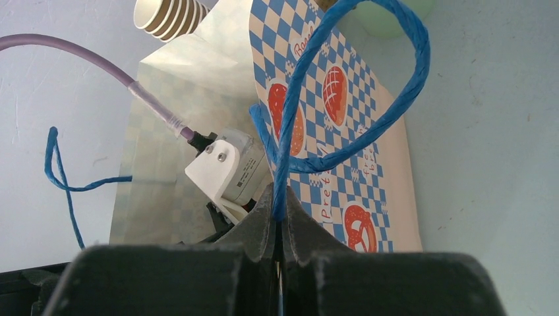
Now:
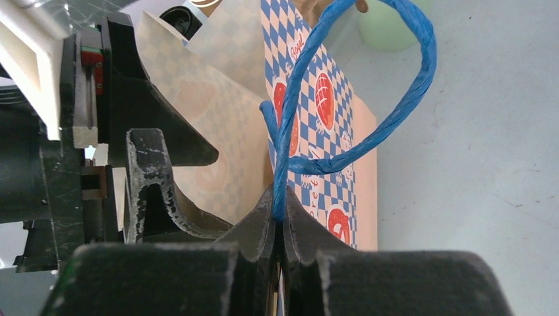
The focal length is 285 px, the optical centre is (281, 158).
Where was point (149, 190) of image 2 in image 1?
moved
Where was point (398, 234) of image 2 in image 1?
[461, 241]
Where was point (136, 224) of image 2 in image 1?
moved
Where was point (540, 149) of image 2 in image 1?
out of view
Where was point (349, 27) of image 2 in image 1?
[351, 24]
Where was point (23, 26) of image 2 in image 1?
out of view
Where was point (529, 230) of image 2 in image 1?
out of view
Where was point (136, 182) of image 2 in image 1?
moved
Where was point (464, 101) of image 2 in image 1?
[506, 64]
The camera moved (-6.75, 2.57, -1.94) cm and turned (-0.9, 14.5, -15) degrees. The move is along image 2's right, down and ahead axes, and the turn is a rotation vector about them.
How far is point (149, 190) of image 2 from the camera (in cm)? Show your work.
Same point in image 1: it moved, so can't triangulate
Estimated depth ≈ 8.5 cm
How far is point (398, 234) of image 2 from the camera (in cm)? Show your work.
Same point in image 1: (461, 241)
Lens distortion: small
Corrected for the turn = (461, 241) rotated by (0.9, -14.5, 15) degrees = (350, 258)
Parallax in x = 350 - 398 = -48 px
Pixels from centre = 350 - 281 = 69 px
Depth = (focal length * move right - pixels from centre * move ahead) / parallax = (285 * (-6.75) - 69 * (-1.94)) / (-48) = (-1923.75 - (-133.86)) / (-48) = -1789.89 / (-48) = 37.3 cm
